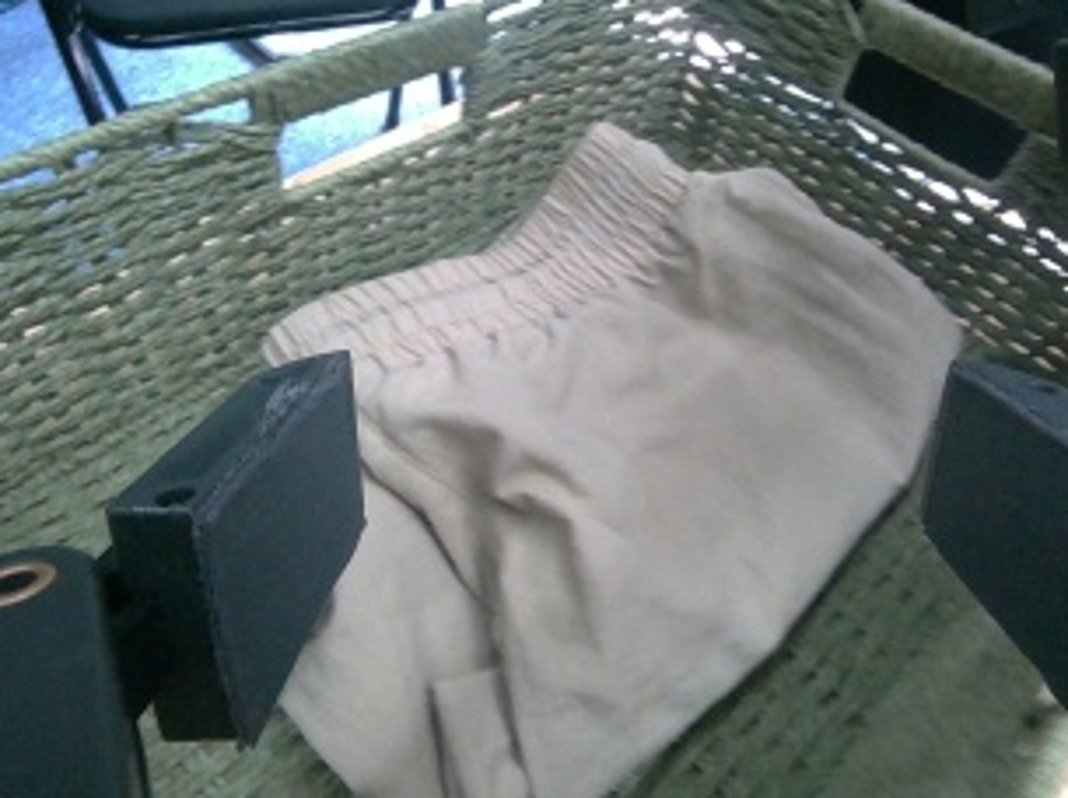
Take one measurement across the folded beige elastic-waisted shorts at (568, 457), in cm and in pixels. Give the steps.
Real span ~ 17.7 cm
Edge pixels: (408, 275), (752, 668)
Apparent span = sqrt((752 - 408)**2 + (668 - 275)**2) = 522 px
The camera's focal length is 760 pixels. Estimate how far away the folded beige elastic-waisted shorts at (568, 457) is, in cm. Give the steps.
Distance = focal length * real span / apparent span = 760 * 17.7 / 522 = 25.8 cm
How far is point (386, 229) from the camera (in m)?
0.306
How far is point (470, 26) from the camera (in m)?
0.266
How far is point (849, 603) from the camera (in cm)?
26.5
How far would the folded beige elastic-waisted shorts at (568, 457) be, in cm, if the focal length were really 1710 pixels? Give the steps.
Distance = focal length * real span / apparent span = 1710 * 17.7 / 522 = 58.0 cm
